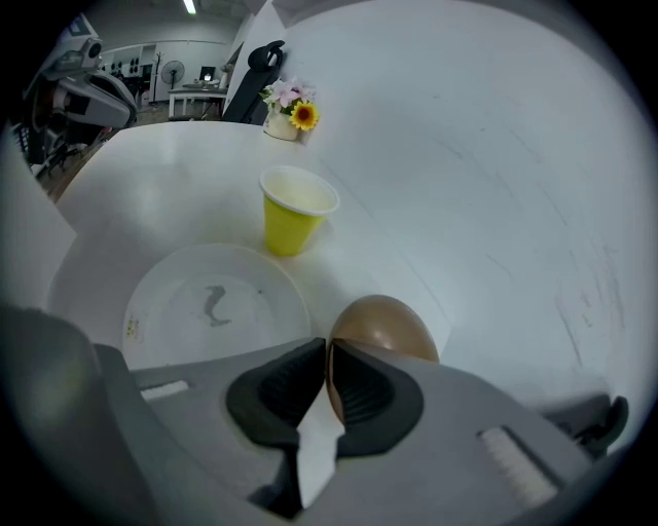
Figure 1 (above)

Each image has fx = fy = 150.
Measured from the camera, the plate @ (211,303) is 11 cm away.
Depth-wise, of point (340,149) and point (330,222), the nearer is point (330,222).
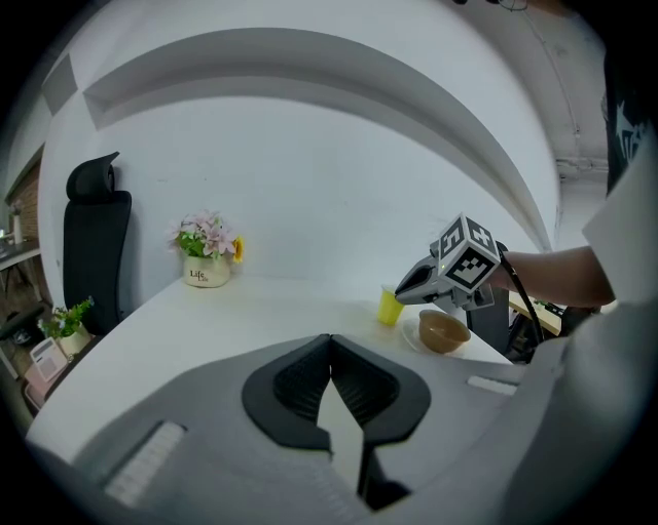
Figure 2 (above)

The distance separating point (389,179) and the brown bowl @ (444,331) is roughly 49 cm.
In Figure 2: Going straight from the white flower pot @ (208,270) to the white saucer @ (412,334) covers 50 cm.
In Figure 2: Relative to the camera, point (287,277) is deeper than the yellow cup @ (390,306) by 18 cm.
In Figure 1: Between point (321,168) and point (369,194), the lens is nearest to point (369,194).
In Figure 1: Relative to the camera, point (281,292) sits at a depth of 15 cm.
